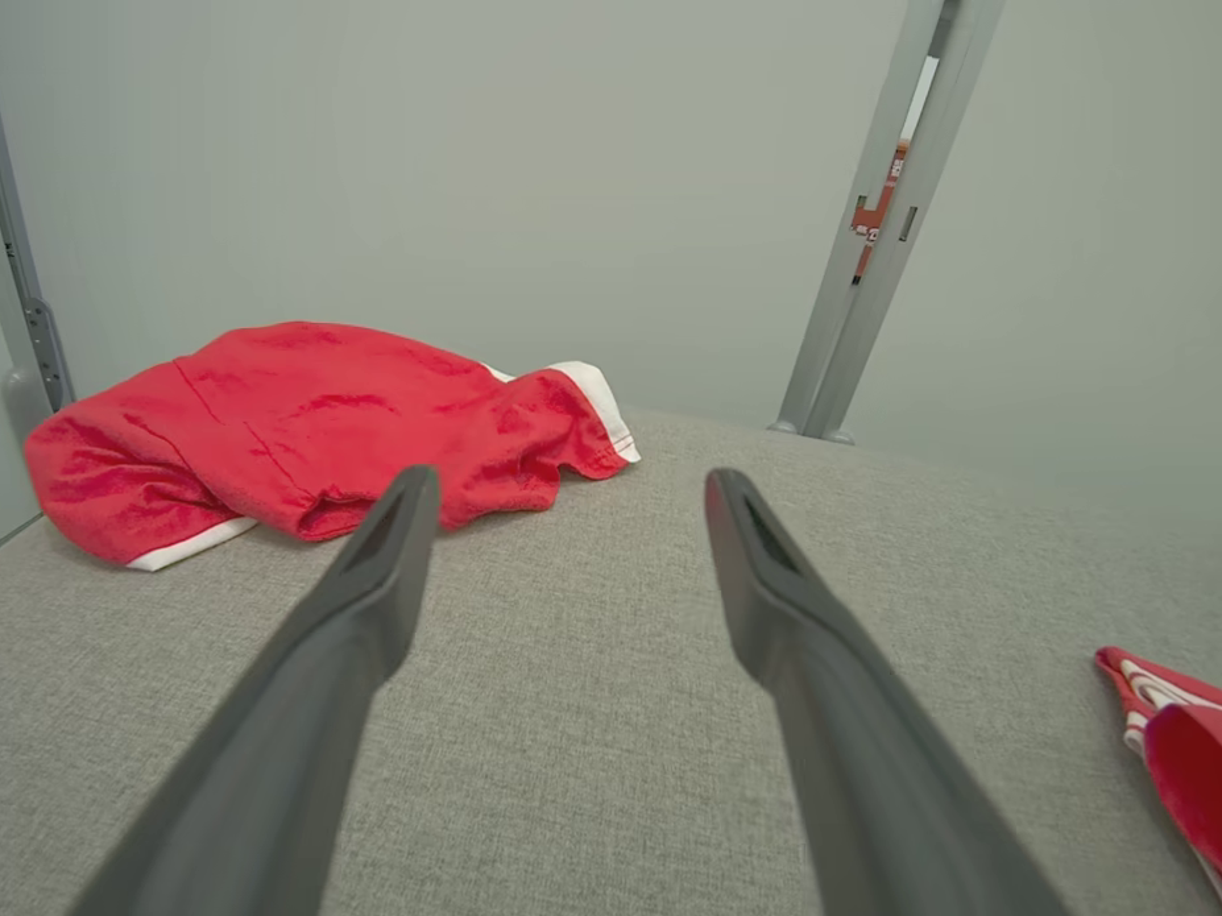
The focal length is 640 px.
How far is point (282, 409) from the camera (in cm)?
35.8
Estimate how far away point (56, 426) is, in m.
0.303
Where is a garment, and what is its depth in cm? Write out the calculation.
Location: (262, 432)
Edges: (29, 472), (609, 392)
Span in the image = √((609 − 29)² + (472 − 392)²) = 585 px
Physical span ≈ 29.2 cm
Distance = focal length × physical span ÷ span in the image = 640 × 29.2 ÷ 585 = 31.9 cm
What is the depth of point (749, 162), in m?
0.650
